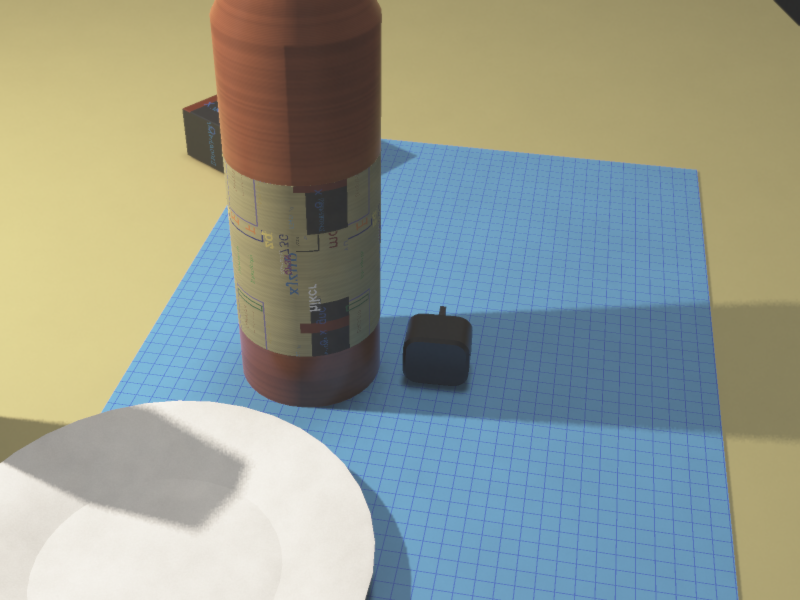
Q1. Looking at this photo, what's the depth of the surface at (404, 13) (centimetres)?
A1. 117.1 cm

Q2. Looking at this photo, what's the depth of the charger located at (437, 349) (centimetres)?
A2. 64.1 cm

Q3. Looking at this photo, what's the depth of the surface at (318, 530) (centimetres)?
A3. 54.9 cm

